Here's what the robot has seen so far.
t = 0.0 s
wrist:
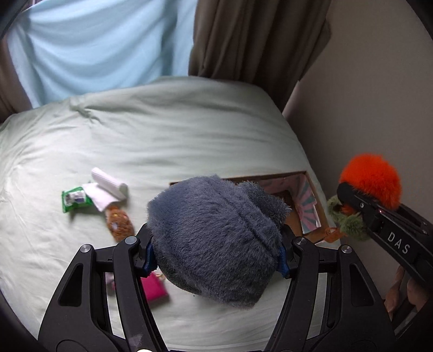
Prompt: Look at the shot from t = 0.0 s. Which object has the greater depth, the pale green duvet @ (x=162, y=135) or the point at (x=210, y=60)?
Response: The point at (x=210, y=60)

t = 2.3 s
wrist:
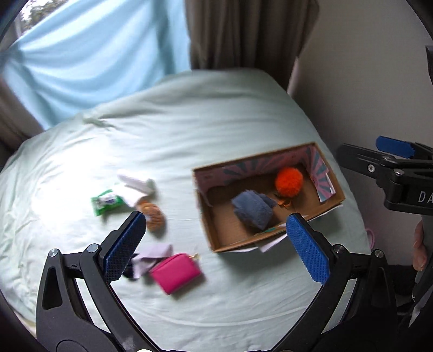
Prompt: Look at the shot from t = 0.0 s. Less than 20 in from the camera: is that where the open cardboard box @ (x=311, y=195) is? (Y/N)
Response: Y

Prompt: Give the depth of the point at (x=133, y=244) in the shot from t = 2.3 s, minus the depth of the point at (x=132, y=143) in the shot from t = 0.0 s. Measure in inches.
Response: -13.9 in

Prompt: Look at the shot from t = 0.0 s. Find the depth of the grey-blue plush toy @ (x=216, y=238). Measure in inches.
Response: Roughly 2.9 in

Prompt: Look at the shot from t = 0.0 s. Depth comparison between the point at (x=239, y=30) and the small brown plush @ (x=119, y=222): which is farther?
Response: The point at (x=239, y=30)

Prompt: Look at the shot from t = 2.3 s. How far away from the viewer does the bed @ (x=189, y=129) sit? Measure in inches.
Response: Roughly 20.4 in

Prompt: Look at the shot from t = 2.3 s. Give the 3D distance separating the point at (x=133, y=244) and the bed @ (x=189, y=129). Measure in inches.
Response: Roughly 18.1 in

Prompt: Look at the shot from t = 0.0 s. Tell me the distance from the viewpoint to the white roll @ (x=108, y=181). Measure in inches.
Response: Roughly 12.7 in

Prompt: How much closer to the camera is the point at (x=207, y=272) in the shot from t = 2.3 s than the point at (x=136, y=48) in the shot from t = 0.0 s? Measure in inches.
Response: 11.0 in

